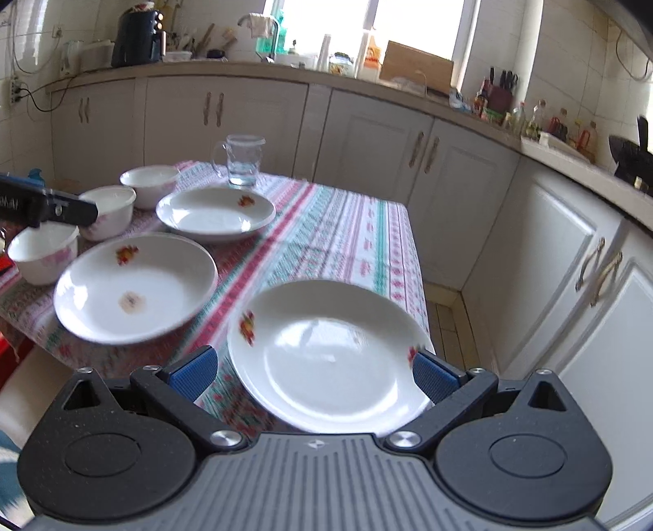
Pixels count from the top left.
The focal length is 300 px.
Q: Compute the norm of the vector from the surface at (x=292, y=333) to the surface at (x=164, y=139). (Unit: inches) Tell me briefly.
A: Roughly 49.6 in in a straight line.
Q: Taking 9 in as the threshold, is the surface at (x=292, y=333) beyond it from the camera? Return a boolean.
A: True
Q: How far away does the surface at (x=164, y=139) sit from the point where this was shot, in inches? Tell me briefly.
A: It's about 44.4 in away.
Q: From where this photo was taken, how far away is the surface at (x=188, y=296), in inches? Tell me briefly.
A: Around 11.7 in.
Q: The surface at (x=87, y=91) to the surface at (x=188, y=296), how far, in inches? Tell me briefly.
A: Approximately 63.2 in.
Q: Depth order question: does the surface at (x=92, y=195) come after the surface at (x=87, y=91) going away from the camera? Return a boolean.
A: False
